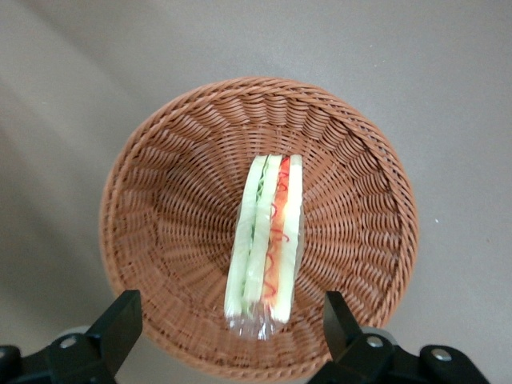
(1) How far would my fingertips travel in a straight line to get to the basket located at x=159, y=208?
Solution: 0.192 m
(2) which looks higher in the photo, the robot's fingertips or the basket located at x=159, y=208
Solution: the basket located at x=159, y=208
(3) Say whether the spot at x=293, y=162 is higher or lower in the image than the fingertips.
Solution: higher
